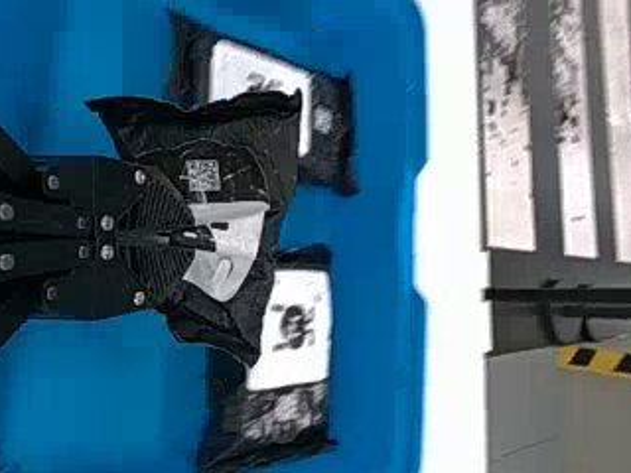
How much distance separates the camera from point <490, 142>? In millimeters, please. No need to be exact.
Approx. 1829 mm.
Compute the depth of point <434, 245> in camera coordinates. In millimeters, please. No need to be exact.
Approx. 391 mm.
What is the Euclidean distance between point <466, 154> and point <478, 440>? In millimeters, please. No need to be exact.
Approx. 280 mm.
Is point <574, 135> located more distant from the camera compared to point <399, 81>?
Yep.
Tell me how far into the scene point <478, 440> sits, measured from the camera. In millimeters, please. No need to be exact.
Approx. 401 mm.
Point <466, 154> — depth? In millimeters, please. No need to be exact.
Approx. 435 mm.
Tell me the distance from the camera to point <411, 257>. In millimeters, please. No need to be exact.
Approx. 270 mm.
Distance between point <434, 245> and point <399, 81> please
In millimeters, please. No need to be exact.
Approx. 163 mm.
